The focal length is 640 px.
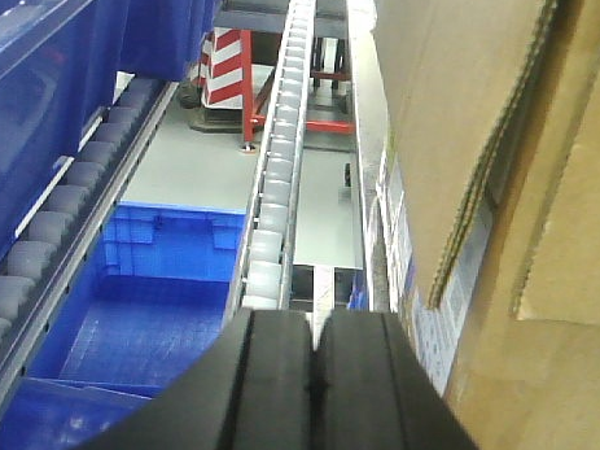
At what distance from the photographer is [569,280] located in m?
0.17

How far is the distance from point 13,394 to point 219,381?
1.080 ft

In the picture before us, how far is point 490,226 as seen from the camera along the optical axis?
18.7cm

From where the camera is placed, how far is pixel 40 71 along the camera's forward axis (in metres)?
0.39

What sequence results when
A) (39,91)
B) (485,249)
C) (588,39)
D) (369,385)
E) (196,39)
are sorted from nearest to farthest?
1. (369,385)
2. (588,39)
3. (485,249)
4. (39,91)
5. (196,39)

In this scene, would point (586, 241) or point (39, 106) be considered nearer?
point (586, 241)

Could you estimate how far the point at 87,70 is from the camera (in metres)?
0.47

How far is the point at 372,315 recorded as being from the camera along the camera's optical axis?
0.358 ft

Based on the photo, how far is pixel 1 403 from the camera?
0.35 metres

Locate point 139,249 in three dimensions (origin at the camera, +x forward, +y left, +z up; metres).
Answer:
(1.289, 0.322, -0.049)

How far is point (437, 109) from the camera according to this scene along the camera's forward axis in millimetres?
238

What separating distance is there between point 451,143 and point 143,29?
1.637 feet

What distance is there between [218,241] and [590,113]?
3.805 ft

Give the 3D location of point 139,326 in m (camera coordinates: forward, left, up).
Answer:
(1.188, 0.296, -0.186)

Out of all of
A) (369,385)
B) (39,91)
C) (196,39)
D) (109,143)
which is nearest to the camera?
(369,385)

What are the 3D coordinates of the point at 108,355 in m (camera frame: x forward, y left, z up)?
(1.117, 0.331, -0.226)

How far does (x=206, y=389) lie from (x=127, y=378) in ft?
3.42

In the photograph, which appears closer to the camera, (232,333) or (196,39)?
(232,333)

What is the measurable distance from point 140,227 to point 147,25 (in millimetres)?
695

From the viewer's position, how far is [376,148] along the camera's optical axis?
568 mm

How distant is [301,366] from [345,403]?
1.1cm

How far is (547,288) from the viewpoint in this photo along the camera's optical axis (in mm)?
173

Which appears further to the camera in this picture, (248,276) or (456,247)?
(248,276)
